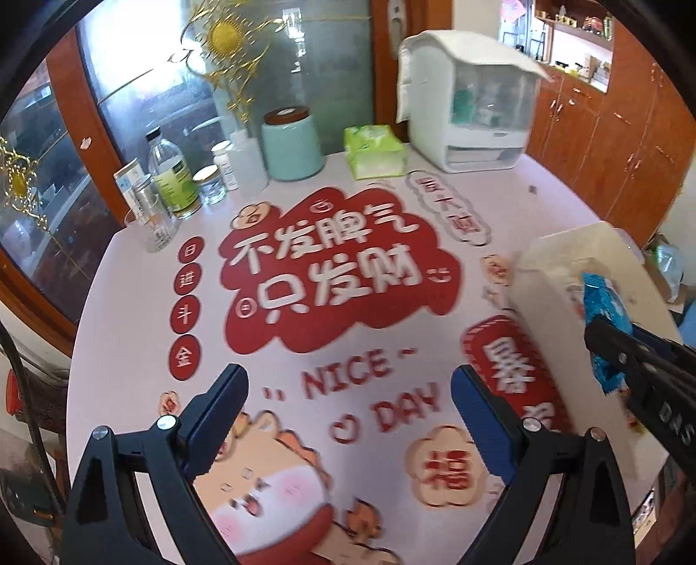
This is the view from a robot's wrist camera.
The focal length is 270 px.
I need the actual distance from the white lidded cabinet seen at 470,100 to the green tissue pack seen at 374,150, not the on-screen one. 21.1 centimetres.
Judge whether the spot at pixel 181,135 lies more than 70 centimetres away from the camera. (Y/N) N.
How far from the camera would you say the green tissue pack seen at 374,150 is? 42.4 centimetres.
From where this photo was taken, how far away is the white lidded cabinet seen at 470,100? 34.9 centimetres.
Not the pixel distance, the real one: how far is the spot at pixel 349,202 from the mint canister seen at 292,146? 15.4 centimetres.
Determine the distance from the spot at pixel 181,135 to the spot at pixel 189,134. 1.9 centimetres.
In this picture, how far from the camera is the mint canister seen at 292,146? 42.6 centimetres.
